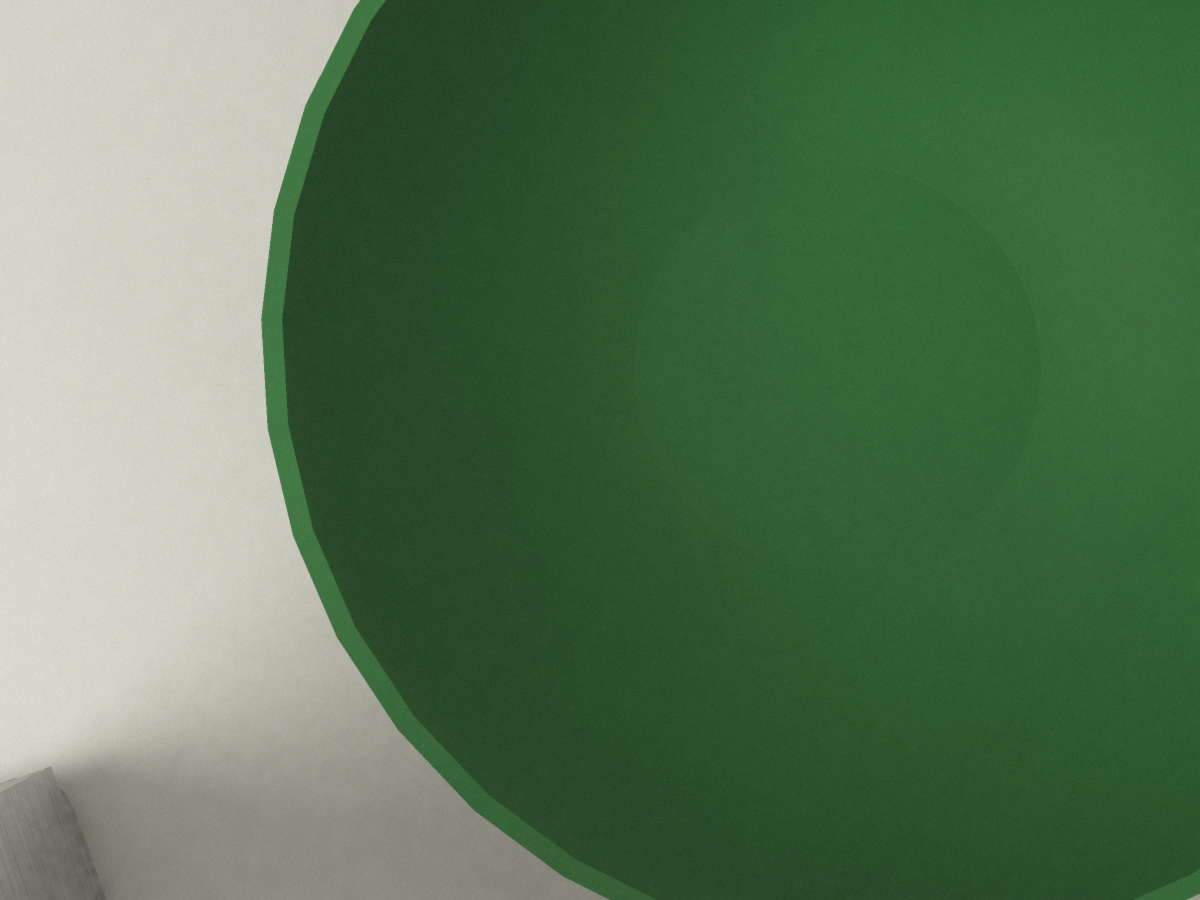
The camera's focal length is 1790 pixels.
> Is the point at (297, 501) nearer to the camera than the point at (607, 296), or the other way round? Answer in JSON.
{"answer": "point at (297, 501)"}
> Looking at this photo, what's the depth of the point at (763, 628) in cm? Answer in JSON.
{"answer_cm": 31.5}
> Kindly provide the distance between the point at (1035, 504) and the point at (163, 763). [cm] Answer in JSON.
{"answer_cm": 16.3}
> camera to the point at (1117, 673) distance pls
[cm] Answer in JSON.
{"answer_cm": 29.8}
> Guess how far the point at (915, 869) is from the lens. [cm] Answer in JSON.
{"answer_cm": 27.8}
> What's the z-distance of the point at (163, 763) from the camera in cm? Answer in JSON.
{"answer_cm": 32.2}
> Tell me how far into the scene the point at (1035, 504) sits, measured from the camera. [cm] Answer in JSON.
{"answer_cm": 31.6}
